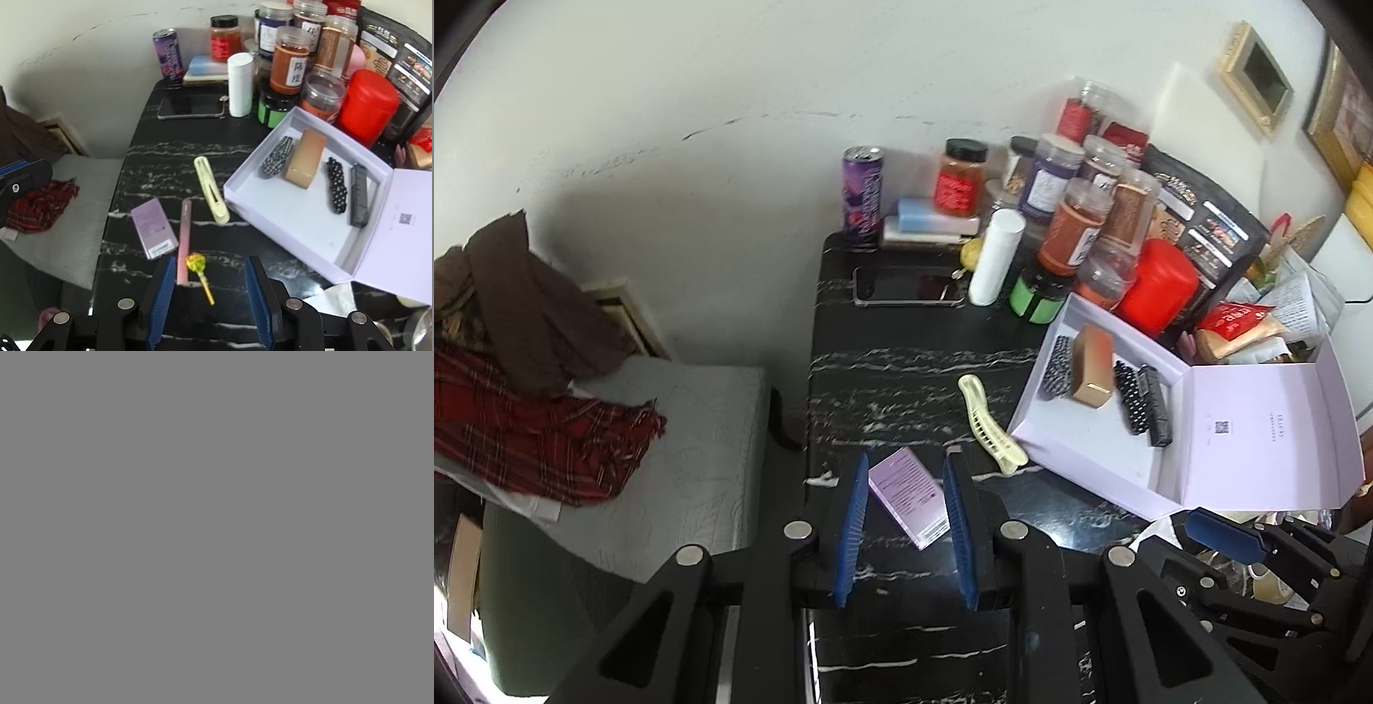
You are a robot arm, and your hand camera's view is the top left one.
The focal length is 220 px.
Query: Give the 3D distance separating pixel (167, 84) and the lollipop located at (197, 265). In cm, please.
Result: around 45.2 cm
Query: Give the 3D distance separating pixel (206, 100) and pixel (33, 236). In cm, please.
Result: around 74.9 cm
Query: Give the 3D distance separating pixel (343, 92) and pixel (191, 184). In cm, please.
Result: around 32.0 cm
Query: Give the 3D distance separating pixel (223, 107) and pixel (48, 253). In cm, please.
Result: around 73.6 cm
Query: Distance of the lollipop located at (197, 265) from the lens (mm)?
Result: around 289 mm
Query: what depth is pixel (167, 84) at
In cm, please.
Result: around 54.1 cm
